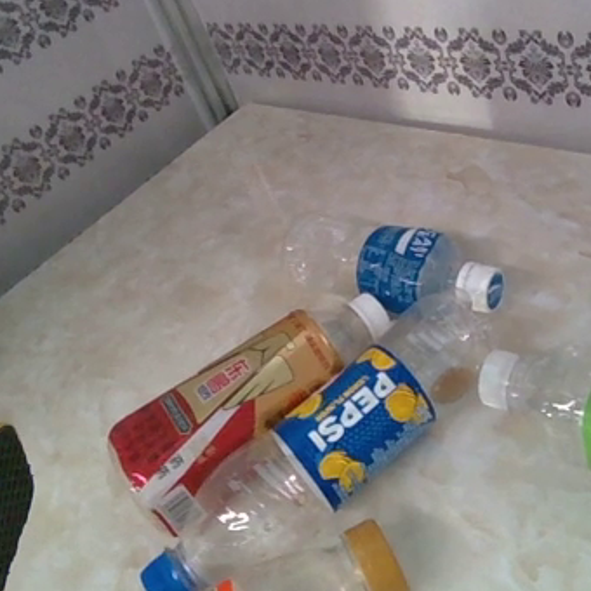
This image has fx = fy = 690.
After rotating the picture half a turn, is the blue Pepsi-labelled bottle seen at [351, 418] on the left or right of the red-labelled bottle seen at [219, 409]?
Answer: left
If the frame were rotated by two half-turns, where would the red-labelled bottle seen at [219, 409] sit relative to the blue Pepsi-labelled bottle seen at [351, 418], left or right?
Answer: left
